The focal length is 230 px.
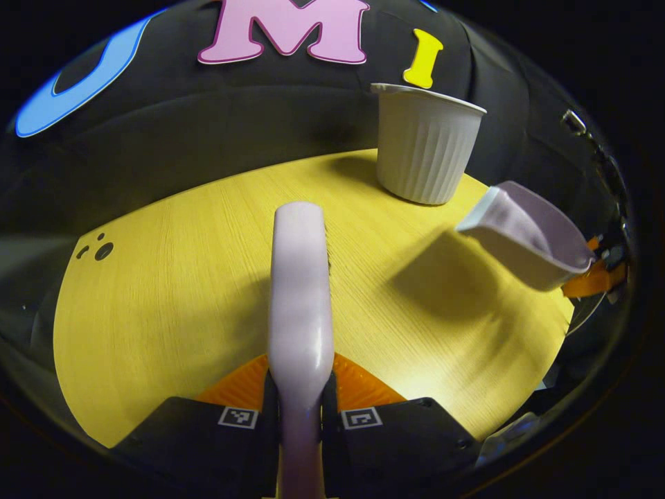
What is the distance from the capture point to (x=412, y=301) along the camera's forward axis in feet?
0.851

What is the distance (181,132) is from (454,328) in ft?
1.797

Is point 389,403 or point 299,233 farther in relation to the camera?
point 299,233

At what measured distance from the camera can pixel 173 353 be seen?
17.4 centimetres

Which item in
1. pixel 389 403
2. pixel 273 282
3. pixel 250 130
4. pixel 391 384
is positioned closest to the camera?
pixel 389 403

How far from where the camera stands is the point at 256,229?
329mm

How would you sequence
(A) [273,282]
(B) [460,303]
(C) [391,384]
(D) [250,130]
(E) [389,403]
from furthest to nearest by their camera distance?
(D) [250,130] > (B) [460,303] > (C) [391,384] > (A) [273,282] > (E) [389,403]

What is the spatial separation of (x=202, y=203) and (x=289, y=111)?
27.5cm

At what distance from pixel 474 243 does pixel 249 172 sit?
0.504 meters

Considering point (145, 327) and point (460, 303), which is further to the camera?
point (460, 303)

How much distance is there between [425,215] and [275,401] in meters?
0.406

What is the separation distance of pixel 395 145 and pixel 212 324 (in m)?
0.433

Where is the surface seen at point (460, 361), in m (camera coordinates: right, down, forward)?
(0.157, 0.144, 0.197)

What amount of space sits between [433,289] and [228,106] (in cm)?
47.1

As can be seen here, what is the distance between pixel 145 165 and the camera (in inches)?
10.95

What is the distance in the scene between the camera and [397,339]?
8.80 inches

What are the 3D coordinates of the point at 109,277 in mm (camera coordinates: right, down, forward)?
(-359, 51, 221)

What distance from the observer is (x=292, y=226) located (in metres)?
0.142

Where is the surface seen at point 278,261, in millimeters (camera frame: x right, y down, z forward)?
(-32, 8, 129)

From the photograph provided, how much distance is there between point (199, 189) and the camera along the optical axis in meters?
0.409

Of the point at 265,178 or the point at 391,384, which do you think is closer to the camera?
the point at 391,384

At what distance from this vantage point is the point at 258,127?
36.0 centimetres

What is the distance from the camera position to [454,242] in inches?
13.49
